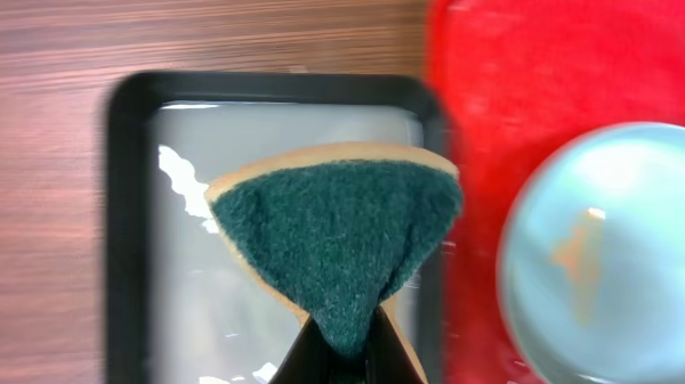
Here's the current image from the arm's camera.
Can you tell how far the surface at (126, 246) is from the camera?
That's 21.8 centimeters.
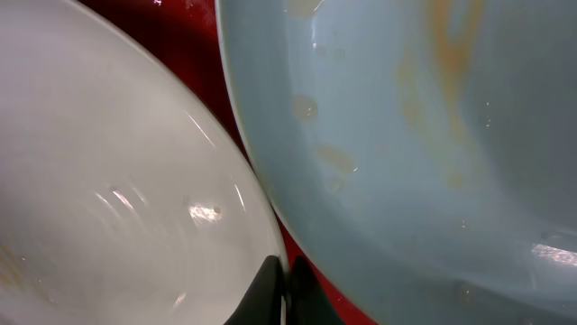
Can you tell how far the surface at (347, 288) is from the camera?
That's 11.1 centimeters.
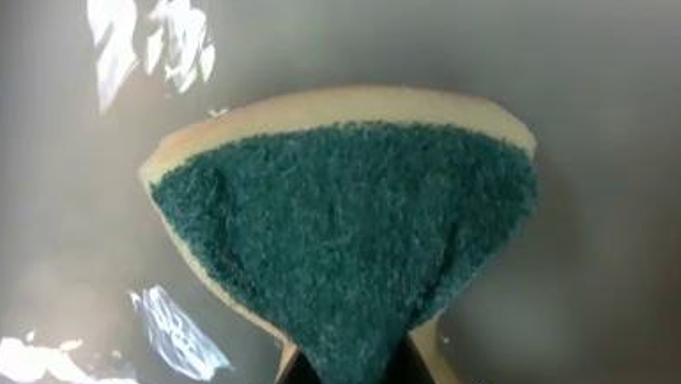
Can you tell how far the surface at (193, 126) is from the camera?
That's 10.5 centimeters.
